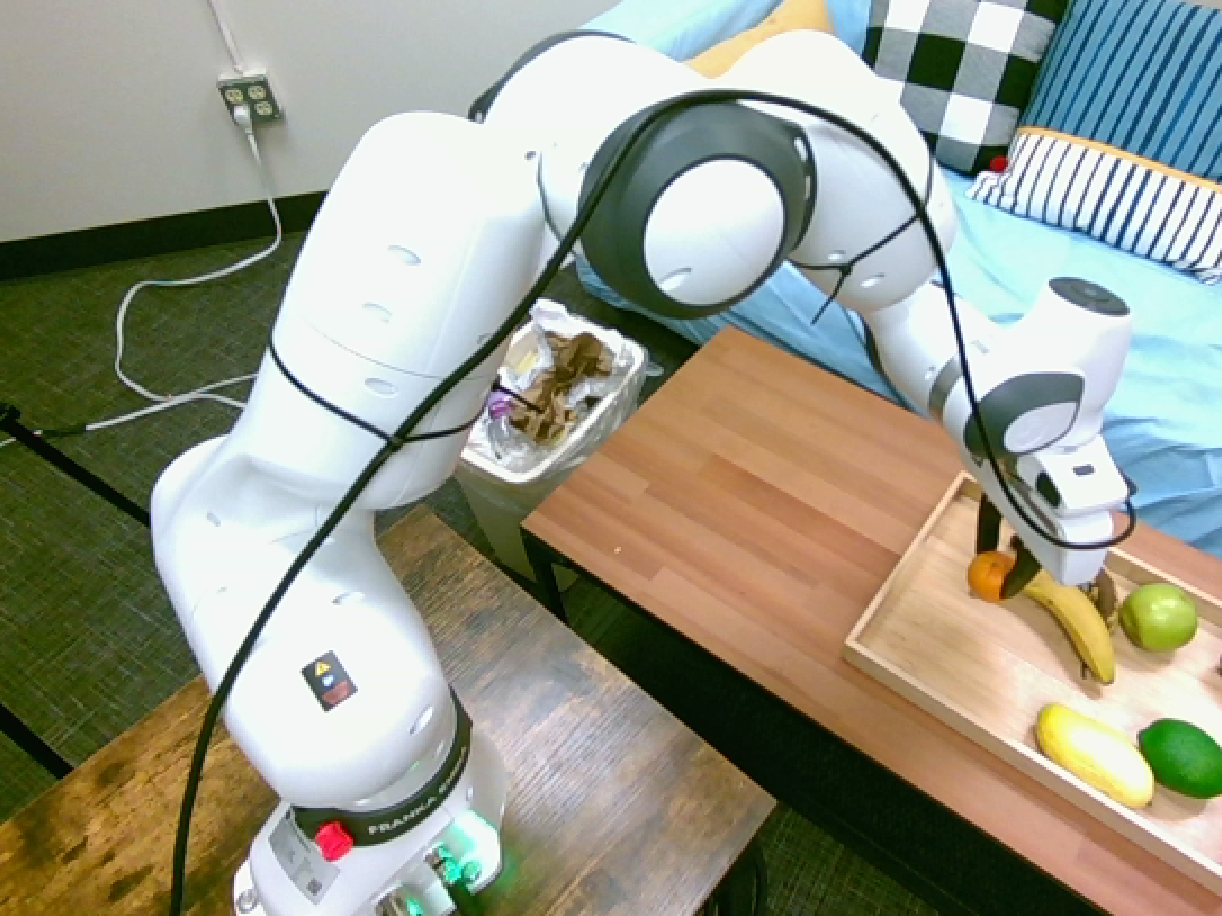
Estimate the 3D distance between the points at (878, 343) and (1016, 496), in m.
0.222
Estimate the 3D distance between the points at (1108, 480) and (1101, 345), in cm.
13.2
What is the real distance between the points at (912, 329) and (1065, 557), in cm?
24.7
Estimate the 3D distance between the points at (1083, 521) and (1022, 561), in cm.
11.6
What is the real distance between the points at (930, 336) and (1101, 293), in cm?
14.4
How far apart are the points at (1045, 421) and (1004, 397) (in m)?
0.046
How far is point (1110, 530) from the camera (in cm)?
79.8
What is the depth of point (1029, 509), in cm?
85.5
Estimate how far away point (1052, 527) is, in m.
0.826
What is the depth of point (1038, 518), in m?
0.843
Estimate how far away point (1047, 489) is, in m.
0.797
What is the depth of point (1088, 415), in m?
0.780
